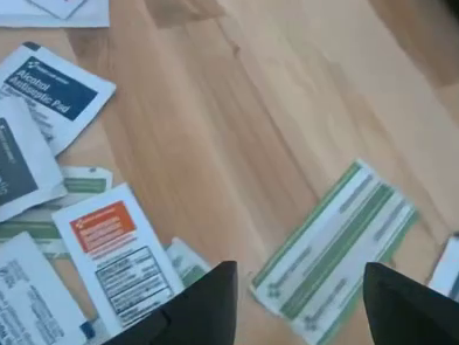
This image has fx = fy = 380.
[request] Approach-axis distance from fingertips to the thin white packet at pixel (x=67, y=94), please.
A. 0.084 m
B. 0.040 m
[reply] A.
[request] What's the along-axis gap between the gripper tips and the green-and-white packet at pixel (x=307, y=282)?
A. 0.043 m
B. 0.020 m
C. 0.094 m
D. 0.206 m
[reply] A.
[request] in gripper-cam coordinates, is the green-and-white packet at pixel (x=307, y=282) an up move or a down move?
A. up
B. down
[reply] B.
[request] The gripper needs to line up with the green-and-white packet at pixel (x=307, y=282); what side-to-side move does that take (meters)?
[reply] 0.007 m right.
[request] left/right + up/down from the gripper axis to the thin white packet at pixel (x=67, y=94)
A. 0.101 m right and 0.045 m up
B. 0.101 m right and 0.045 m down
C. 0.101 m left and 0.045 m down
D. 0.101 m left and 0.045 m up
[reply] D.
